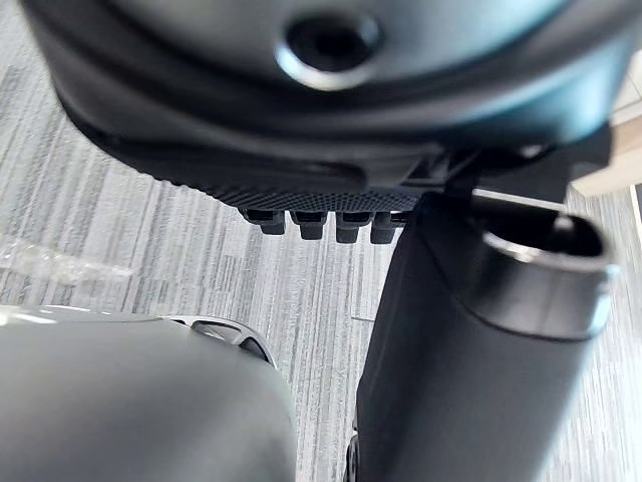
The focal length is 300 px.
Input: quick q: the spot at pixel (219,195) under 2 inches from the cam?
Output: No.
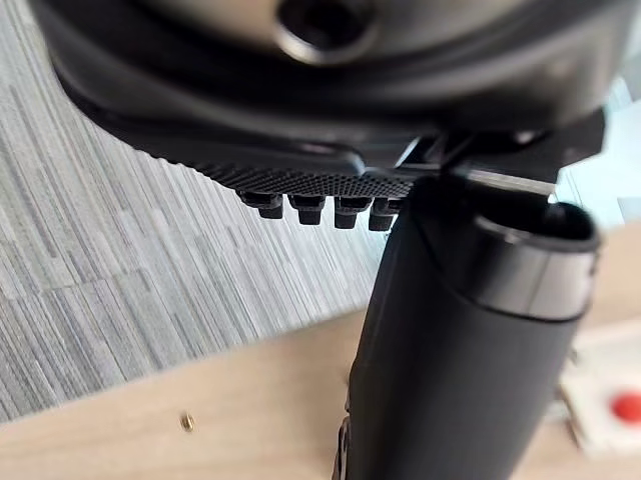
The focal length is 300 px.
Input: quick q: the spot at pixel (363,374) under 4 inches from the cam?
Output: Yes.
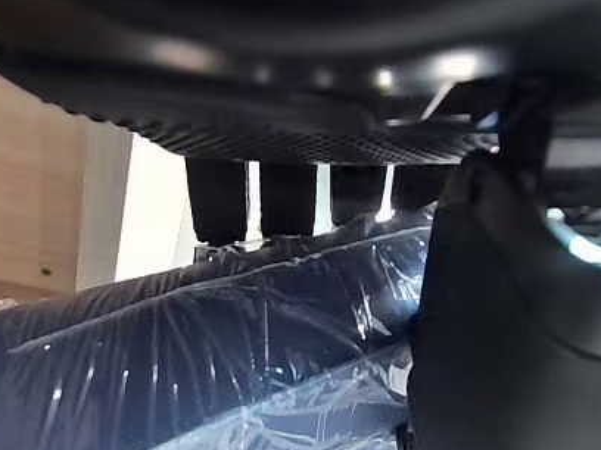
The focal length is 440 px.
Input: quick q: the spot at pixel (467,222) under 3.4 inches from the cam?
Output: Yes.
